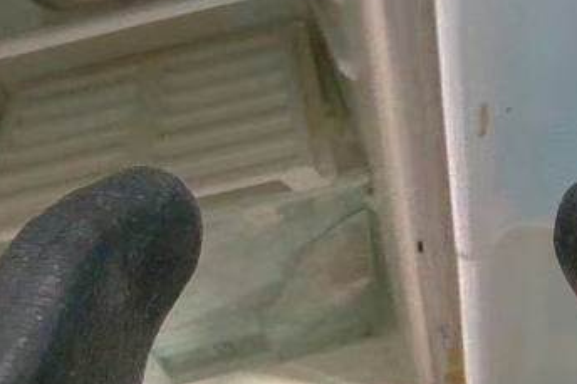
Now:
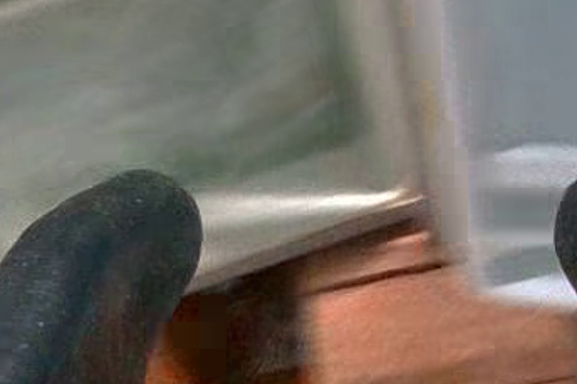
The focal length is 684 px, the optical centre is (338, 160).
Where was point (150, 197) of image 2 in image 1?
on the gripper
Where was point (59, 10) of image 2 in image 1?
hidden
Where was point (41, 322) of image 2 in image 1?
on the gripper
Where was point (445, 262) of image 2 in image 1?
out of view
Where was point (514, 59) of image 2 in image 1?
out of view
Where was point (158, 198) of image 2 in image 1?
on the gripper
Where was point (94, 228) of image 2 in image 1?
on the gripper
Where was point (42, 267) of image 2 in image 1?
on the gripper
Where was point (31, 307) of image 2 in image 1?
on the gripper
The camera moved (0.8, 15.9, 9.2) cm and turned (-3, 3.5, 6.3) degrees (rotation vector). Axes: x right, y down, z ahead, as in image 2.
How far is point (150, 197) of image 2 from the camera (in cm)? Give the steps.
Same point in image 1: it moves with the camera, so can't triangulate
Depth by eye ≈ 8.7 cm
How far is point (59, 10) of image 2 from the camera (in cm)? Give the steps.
Same point in image 1: hidden, so can't triangulate
Depth by eye ≈ 48.1 cm
